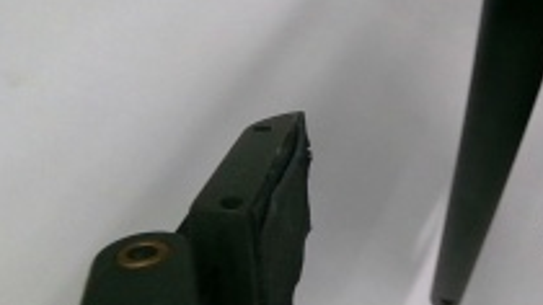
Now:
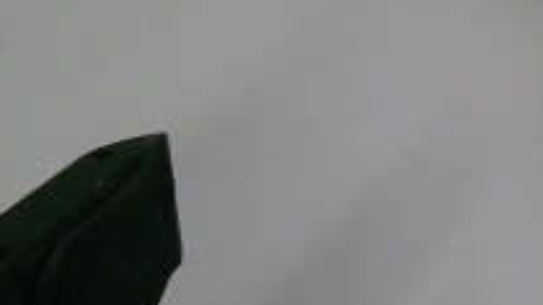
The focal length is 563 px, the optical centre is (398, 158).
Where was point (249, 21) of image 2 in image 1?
[118, 54]
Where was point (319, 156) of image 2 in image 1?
hidden
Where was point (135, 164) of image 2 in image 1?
on the gripper
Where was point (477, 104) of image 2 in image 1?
[379, 105]
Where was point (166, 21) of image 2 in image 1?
[23, 71]
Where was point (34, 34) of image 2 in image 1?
out of view
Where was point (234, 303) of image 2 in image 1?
out of view
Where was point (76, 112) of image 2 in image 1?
out of view
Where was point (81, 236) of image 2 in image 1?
on the gripper
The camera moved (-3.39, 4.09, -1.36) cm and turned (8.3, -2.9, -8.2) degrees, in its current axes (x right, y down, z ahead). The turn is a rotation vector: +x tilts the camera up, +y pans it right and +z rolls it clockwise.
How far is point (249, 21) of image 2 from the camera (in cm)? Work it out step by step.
Same point in image 1: (118, 54)
Lens distortion: small
Corrected for the turn = (118, 54) rotated by (-8.3, 2.9, 8.2) degrees = (169, 103)
Disparity in y = 103 - 21 = 82 px
Pixels from centre = 103 - 158 = -55 px
Depth = (focal length · move down - pixels from centre · move ahead) / disparity = (563 · 4.09 - (-55) · (-1.36)) / 82 = (2302.67 - 74.8) / 82 = 2227.87 / 82 = 27.2 cm
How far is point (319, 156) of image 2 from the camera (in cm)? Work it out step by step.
Same point in image 1: hidden, so can't triangulate
Estimated depth ≈ 25.0 cm
